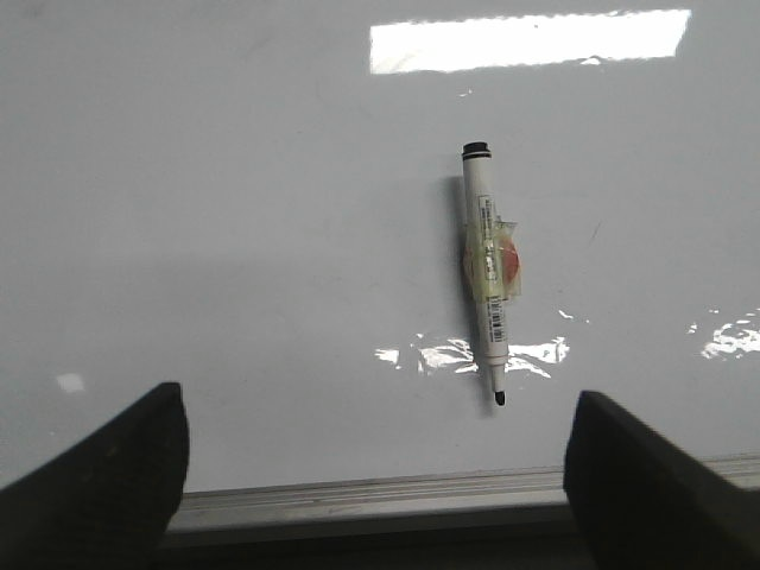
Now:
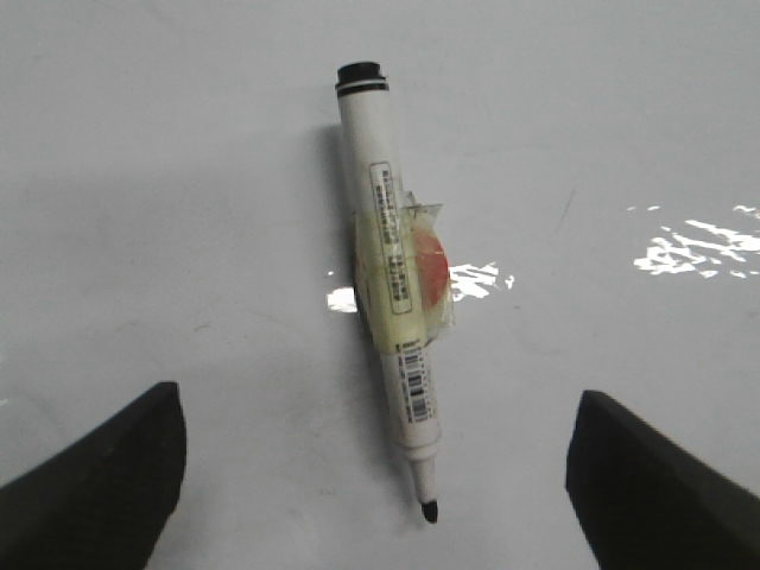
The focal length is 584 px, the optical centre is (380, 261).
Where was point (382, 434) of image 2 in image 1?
[473, 356]
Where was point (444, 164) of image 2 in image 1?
[519, 201]
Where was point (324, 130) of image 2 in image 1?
[449, 178]
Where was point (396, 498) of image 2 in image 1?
[479, 396]
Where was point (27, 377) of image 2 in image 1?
[283, 300]
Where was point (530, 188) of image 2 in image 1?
[571, 218]
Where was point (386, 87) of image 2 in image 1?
[490, 155]
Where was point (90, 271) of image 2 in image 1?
[319, 246]
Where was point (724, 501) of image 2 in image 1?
on the gripper
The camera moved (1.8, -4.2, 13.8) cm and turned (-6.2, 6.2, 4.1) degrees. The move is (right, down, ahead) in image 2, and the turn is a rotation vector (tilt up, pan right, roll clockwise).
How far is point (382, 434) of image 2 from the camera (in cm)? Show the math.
In image 1: (473, 356)
Lens distortion: small
Corrected for the turn = (473, 356) rotated by (6.2, -6.2, -4.1) degrees = (413, 287)
Disparity in y = 287 - 434 = -147 px
Pixels from centre = 287 - 261 = 26 px
Depth = (focal length * move down - pixels from centre * move ahead) / disparity = (584 * (-4.2) - 26 * 13.8) / (-147) = (-2452.8 - 358.8) / (-147) = -2811.6 / (-147) = 19.1 cm
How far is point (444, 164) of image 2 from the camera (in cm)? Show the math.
In image 1: (519, 201)
Lens distortion: small
Corrected for the turn = (519, 201) rotated by (6.2, -6.2, -4.1) degrees = (449, 130)
Disparity in y = 130 - 164 = -34 px
Pixels from centre = 130 - 261 = -131 px
Depth = (focal length * move down - pixels from centre * move ahead) / disparity = (584 * (-4.2) - (-131) * 13.8) / (-34) = (-2452.8 - (-1807.8)) / (-34) = -645 / (-34) = 19.0 cm
